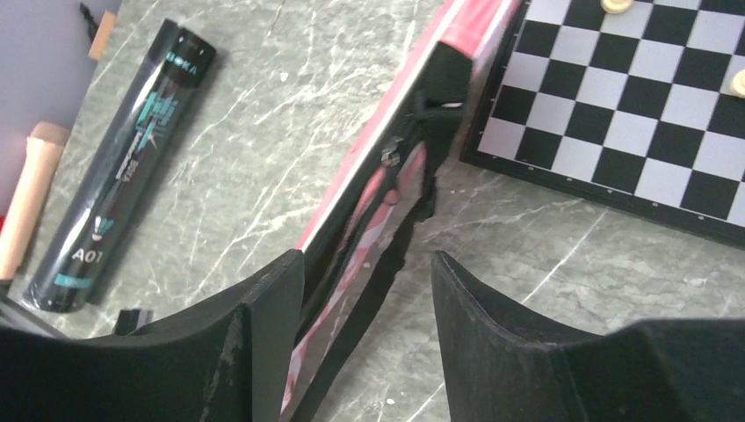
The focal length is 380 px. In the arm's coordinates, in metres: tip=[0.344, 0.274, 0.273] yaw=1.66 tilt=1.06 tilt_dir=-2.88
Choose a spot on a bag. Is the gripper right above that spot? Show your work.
Bag: at (369, 220)
Where the gripper would land: (449, 266)
Gap right in the image ≈ -0.012 m
Gap up in the image ≈ 0.020 m
Image right, in the arm's axes = (cos(yaw), sin(yaw)) = (cos(1.66), sin(1.66)) = (-0.089, 0.996)
Image up, in the arm's axes = (-sin(yaw), cos(yaw)) = (-0.996, -0.089)
Move = gap right · image right + gap up · image up = -0.012 · (-0.089, 0.996) + 0.020 · (-0.996, -0.089) = (-0.019, -0.014) m
New position = tip + move = (0.344, 0.274) + (-0.019, -0.014) = (0.325, 0.260) m
Distance to move = √((-0.019)² + (-0.014)²) = 0.024 m
Lined up (within 0.02 m)? 0.024 ≥ 0.02, so no
